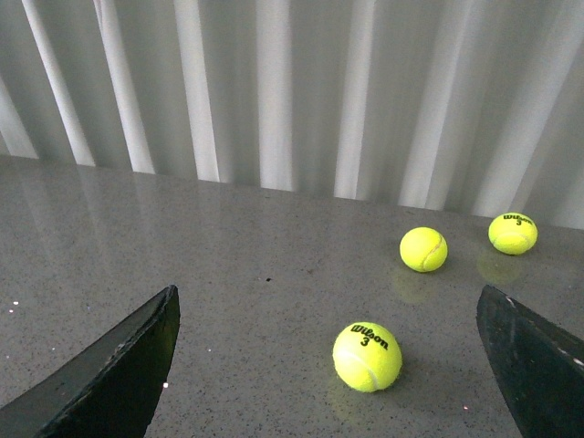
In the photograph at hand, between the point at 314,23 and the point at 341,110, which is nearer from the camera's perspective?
the point at 314,23

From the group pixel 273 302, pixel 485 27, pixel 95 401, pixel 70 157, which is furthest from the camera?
pixel 70 157

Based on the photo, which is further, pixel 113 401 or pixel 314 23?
pixel 314 23

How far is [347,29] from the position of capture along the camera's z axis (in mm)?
586

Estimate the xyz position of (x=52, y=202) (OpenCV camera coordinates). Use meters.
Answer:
(-0.462, -0.043, 0.697)

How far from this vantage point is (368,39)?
1.925 ft

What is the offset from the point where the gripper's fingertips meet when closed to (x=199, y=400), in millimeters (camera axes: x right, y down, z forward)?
(-101, 154, 260)

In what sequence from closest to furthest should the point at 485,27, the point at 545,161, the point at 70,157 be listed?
the point at 485,27
the point at 545,161
the point at 70,157

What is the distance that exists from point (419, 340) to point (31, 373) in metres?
0.430

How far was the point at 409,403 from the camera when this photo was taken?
36.4 cm

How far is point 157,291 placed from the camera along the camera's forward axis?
0.494 m

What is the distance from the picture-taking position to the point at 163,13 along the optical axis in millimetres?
628

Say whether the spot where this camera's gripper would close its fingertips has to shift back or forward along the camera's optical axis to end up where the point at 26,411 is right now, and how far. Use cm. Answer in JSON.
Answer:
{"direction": "back", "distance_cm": 4.3}

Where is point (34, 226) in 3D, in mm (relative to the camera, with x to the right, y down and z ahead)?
(-442, 4, 619)

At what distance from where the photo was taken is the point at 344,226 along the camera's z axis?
25.76 inches

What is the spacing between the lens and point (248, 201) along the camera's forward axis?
72.8 cm

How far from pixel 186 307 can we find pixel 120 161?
510 mm

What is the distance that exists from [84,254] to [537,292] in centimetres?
67.5

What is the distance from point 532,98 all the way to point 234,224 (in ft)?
1.755

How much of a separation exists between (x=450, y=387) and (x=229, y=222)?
429mm

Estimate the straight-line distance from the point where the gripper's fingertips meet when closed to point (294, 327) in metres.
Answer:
0.361

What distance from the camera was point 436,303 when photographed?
49.1 centimetres

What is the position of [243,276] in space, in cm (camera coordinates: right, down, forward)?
(-7.0, 7.5, 52.8)

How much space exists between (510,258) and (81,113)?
2.902ft

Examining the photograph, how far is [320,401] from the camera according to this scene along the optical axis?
1.196ft

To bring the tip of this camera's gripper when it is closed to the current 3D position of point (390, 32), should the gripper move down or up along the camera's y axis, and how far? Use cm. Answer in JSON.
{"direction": "up", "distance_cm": 32.7}

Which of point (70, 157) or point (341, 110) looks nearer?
point (341, 110)
